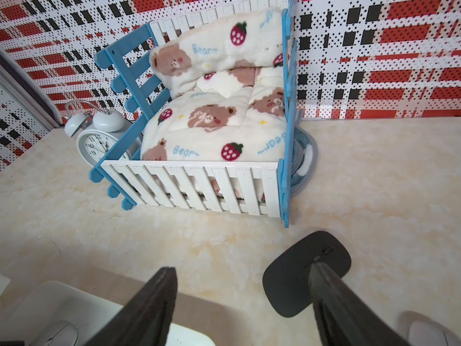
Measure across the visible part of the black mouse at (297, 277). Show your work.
Actual size ≈ 11.3 cm
Edges: (269, 301), (340, 242)
Size in pixels = sqrt((340 - 269)^2 + (301 - 242)^2) = 92 px
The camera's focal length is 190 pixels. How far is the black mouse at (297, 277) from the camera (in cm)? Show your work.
Depth = focal length * actual size / size in pixels = 190 * 11.3 / 92 = 23.3 cm
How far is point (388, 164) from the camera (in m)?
0.333
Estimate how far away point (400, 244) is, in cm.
25.2
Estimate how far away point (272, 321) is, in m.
0.224
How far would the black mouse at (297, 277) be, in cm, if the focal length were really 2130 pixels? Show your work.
Depth = focal length * actual size / size in pixels = 2130 * 11.3 / 92 = 261.6 cm
